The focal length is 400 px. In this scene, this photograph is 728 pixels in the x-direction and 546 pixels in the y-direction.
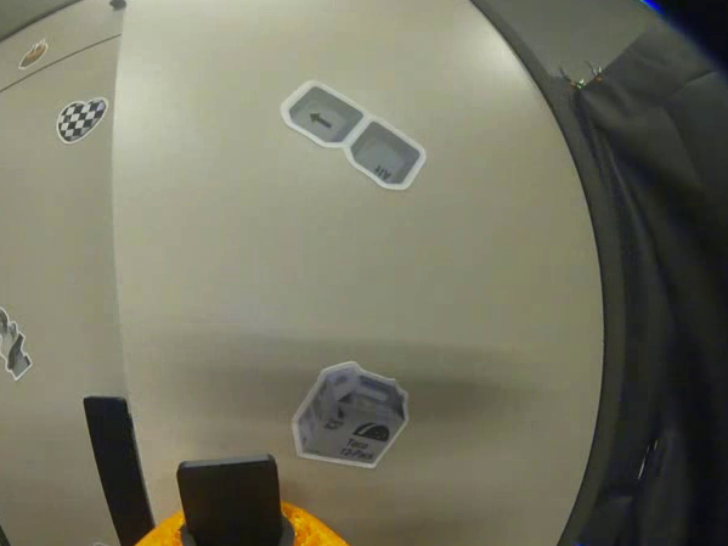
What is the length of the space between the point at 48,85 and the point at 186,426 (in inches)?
13.78

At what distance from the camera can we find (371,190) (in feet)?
0.490

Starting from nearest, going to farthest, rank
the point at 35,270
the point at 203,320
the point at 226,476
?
the point at 226,476, the point at 203,320, the point at 35,270

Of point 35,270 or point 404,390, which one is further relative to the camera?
point 35,270

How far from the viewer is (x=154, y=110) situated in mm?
148

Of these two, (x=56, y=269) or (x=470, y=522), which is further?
(x=56, y=269)

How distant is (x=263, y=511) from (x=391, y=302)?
0.309 feet

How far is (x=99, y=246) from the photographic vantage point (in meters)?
0.205

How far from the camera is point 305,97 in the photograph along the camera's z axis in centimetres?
15.4

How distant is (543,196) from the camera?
157mm

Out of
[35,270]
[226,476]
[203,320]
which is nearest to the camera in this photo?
[226,476]

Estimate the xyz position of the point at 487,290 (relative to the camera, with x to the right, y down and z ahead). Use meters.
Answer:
(0.049, 0.006, 0.148)

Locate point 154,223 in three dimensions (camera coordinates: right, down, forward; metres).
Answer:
(-0.081, -0.026, 0.139)

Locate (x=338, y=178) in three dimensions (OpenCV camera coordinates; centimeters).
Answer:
(-0.8, -4.2, 14.9)

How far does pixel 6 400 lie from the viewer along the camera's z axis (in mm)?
185

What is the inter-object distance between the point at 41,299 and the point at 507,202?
0.285m

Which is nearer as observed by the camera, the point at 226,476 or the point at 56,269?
the point at 226,476

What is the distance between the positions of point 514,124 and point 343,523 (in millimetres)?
212

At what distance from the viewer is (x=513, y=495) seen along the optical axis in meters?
0.139

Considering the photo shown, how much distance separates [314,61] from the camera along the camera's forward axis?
157 millimetres

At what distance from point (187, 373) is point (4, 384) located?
0.698ft

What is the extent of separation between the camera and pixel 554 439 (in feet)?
0.468

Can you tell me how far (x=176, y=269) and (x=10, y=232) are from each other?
207 mm
